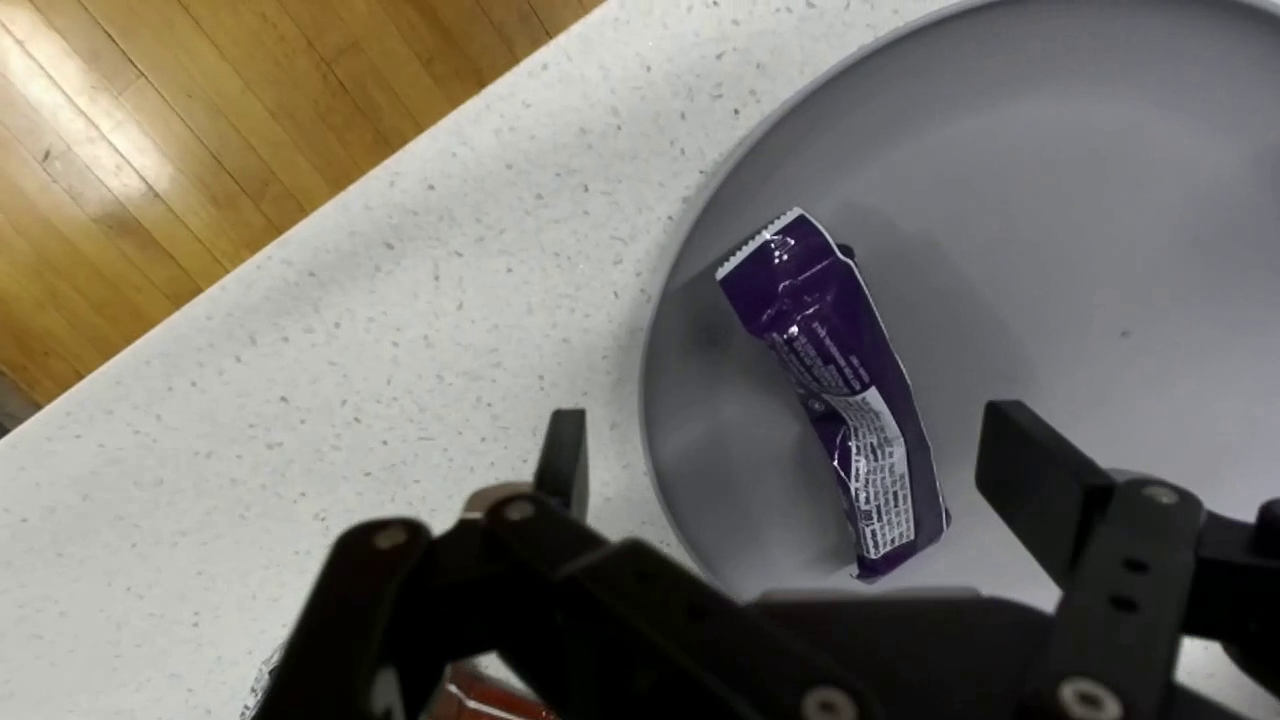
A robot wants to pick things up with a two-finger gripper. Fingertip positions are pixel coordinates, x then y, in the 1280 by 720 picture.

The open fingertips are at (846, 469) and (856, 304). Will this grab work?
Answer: No

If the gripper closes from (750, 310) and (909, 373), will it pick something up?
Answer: No

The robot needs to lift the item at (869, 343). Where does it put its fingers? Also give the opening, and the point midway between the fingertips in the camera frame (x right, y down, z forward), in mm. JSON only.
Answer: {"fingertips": [[742, 366], [943, 396]], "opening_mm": 72, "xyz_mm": [70, 10, 259]}

